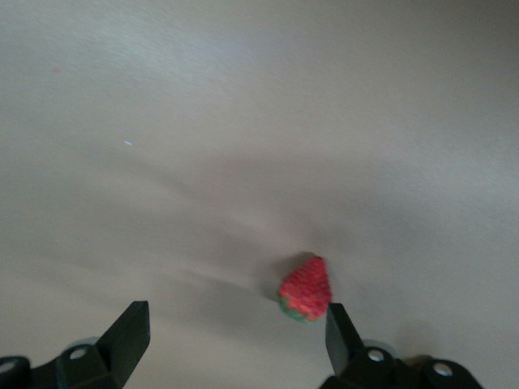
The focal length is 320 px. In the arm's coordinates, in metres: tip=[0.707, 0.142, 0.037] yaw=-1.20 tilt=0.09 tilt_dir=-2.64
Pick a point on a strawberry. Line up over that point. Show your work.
Strawberry: pixel (303, 293)
Where the gripper would land: (243, 275)
Offset right in the image ~ 0.036 m
Offset up in the image ~ -0.003 m
Image right, in the arm's axes = (cos(yaw), sin(yaw)) = (cos(-1.20), sin(-1.20)) = (0.362, -0.932)
Image up, in the arm's axes = (-sin(yaw), cos(yaw)) = (0.932, 0.362)
Move = offset right * image right + offset up * image up = 0.036 * (0.362, -0.932) + (-0.003) * (0.932, 0.362) = (0.010, -0.035) m
New position = tip + move = (0.707, 0.142) + (0.010, -0.035) = (0.717, 0.107) m
Distance to move = sqrt(0.010**2 + (-0.035)**2) = 0.036 m
Lined up to begin with (within 0.02 m)? 0.036 >= 0.02, so no
